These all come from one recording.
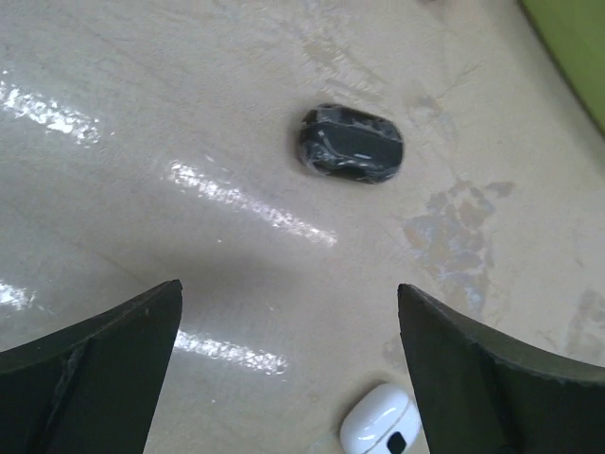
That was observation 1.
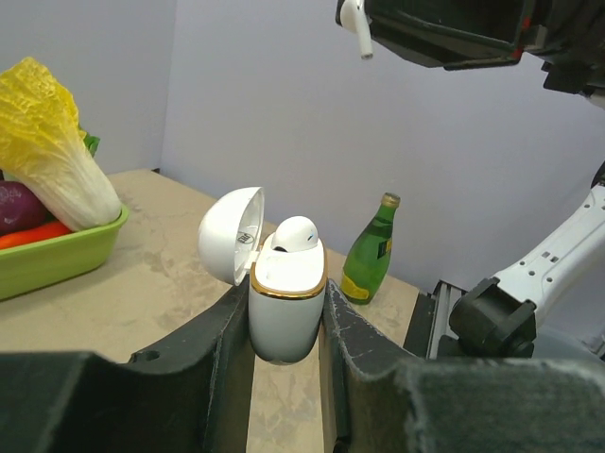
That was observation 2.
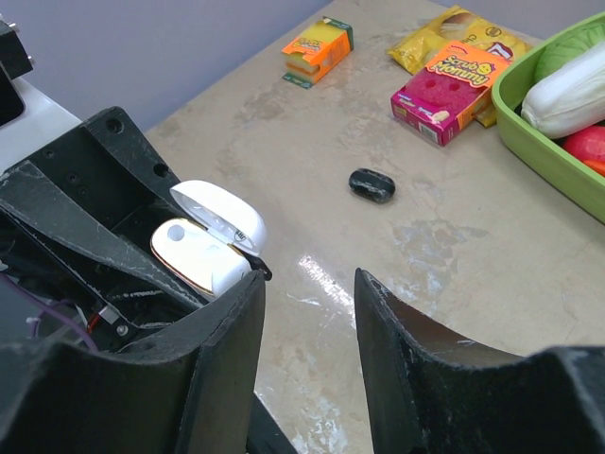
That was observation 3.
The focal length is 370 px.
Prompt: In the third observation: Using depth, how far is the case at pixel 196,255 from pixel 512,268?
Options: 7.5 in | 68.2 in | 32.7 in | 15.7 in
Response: 15.7 in

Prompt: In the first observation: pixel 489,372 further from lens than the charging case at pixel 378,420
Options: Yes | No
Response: No

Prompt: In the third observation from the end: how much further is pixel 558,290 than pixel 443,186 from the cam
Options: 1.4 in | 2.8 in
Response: 2.8 in

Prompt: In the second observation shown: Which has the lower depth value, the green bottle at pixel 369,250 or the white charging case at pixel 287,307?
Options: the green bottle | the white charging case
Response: the white charging case

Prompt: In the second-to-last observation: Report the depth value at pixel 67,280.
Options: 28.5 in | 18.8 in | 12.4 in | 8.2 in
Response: 18.8 in

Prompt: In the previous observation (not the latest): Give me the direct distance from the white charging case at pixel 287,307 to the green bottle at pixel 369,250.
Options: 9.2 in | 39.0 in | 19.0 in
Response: 19.0 in

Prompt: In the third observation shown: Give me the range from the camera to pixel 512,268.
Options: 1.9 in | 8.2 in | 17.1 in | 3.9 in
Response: 17.1 in

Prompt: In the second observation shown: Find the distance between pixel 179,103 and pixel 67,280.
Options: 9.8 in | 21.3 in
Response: 21.3 in

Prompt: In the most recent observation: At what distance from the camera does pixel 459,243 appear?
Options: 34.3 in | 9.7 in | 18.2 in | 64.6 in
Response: 18.2 in

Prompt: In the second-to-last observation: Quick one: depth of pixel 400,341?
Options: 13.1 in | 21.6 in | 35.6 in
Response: 21.6 in

